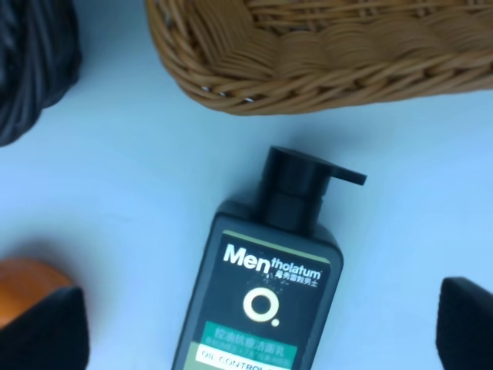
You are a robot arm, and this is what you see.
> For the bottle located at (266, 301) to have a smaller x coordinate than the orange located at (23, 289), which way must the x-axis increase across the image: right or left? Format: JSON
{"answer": "left"}
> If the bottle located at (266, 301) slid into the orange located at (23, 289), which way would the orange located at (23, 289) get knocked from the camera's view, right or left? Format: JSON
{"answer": "left"}
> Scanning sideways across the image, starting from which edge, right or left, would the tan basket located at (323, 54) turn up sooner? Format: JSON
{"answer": "right"}
